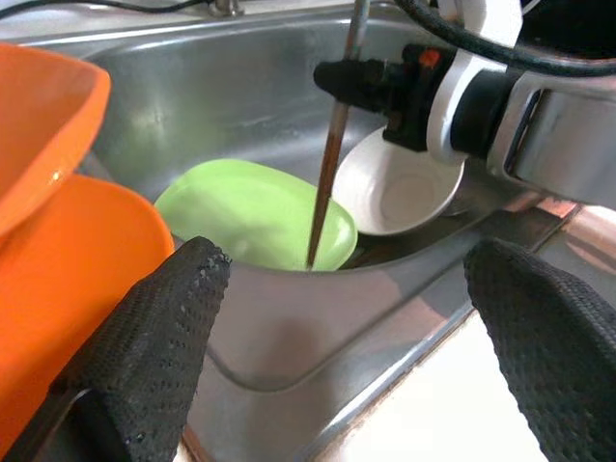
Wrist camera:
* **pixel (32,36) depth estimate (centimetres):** 36.3
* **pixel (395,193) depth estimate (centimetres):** 50.3
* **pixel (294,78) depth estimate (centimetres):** 51.2
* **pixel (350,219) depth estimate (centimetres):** 44.1
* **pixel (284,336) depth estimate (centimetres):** 14.7
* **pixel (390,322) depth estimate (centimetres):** 15.6
